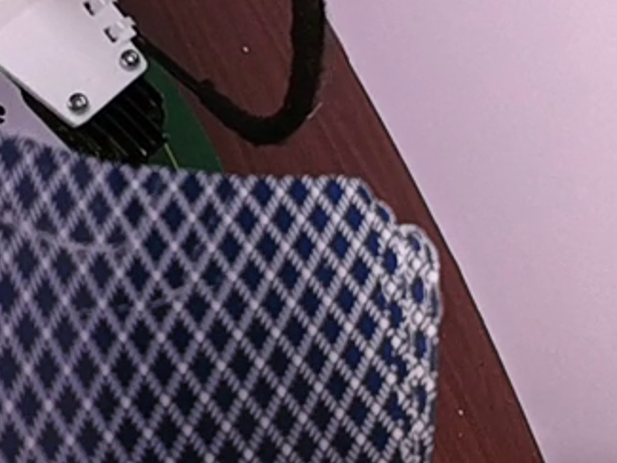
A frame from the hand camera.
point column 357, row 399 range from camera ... 3 in.
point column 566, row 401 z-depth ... 22 in.
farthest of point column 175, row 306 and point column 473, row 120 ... Point column 473, row 120.
